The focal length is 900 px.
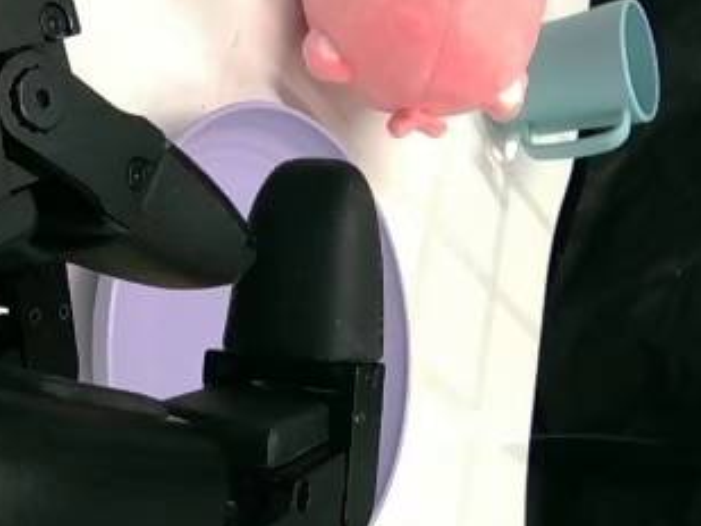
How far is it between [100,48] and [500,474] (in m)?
0.406

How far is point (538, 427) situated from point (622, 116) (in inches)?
22.82

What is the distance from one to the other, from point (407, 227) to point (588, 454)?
0.618m

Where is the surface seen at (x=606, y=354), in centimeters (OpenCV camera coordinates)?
(30.7, 11.1, 112.7)

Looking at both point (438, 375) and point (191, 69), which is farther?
point (438, 375)

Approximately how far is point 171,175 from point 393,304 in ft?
1.204

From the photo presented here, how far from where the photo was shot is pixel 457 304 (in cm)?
58.2

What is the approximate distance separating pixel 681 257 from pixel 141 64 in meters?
0.941

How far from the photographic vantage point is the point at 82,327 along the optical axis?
1.021 feet

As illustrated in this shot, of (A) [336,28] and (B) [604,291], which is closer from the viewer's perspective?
(A) [336,28]

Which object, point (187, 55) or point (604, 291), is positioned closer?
point (187, 55)

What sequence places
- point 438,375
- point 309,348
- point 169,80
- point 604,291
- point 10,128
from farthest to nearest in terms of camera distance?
point 604,291
point 438,375
point 169,80
point 309,348
point 10,128

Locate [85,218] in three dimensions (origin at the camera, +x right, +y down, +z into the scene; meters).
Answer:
(-0.032, -0.005, 0.105)

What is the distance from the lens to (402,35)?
0.419m

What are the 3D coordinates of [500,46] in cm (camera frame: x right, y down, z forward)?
(6.8, -10.0, 42.4)

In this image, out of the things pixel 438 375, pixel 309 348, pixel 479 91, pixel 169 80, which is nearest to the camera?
pixel 309 348

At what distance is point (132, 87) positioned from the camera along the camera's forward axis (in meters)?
0.345

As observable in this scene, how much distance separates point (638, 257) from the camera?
3.851 feet

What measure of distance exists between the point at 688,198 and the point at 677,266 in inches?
3.91

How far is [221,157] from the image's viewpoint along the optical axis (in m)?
0.377

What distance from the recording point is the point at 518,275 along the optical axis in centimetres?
67.1

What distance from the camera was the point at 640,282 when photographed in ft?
3.796

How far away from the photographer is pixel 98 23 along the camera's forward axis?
332mm
